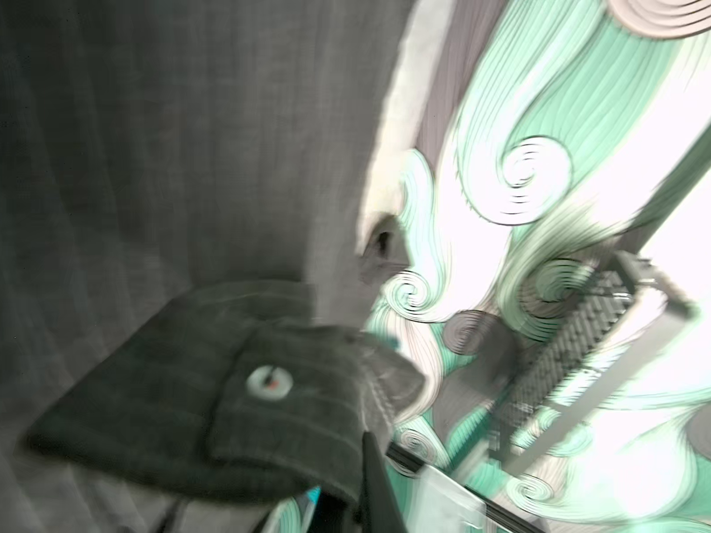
The surface at [670, 36]: more than 200 millimeters from the lens or not? (yes/no)
Yes.
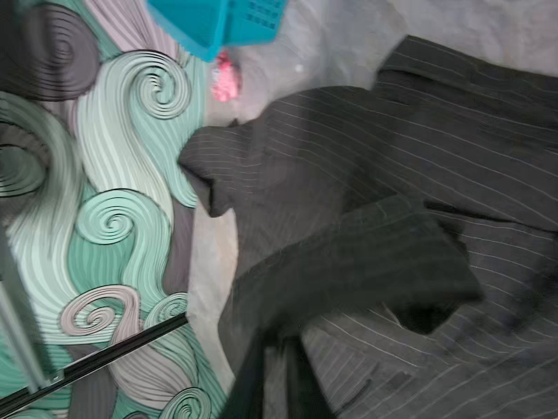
The surface at [131, 184]: more than 300 millimeters from the lens or not? (yes/no)
Yes.
